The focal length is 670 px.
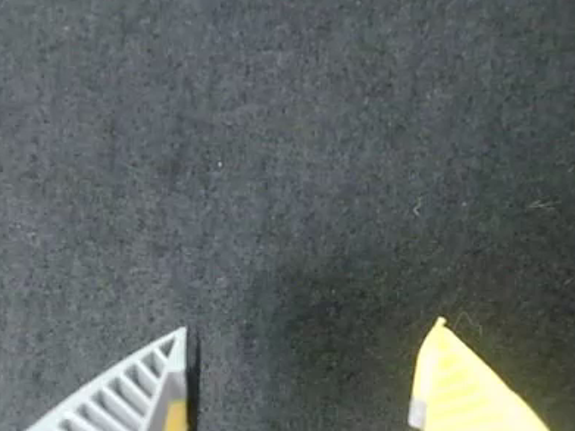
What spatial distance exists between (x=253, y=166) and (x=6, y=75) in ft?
0.201

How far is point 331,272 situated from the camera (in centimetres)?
15.1

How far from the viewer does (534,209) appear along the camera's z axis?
0.153m

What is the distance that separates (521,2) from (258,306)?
88 millimetres

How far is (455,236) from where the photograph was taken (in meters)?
0.152

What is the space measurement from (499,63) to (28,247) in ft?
0.372

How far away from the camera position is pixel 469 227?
152 mm

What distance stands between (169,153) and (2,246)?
45 mm

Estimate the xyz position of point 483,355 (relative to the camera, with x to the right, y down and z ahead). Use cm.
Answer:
(4.3, 3.1, 15.1)

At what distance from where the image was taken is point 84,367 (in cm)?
14.9

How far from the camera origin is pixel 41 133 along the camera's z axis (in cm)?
15.1

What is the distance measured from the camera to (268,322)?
5.91 inches

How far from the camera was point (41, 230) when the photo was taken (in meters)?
0.150

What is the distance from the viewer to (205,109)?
152mm

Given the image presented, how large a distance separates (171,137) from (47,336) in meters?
0.054

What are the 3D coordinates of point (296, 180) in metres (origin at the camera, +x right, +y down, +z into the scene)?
(0.002, -0.008, 0.152)

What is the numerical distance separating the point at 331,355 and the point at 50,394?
0.214 feet

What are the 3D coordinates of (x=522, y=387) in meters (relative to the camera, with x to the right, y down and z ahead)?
(0.051, 0.038, 0.151)
